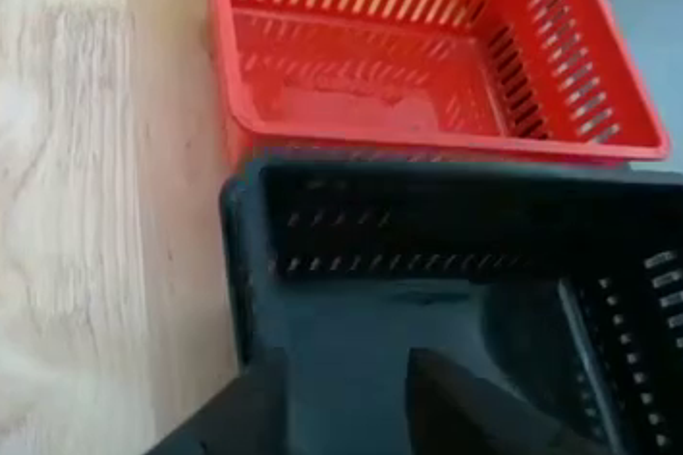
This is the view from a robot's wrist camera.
The black basket at pixel [546, 272] would fall on which page of a book spread, left or right, if the image is printed as-is? Answer: Right
Pushed sideways the long way to the frame's border, which border does the black basket at pixel [546, 272] hit, right or left? Answer: Left
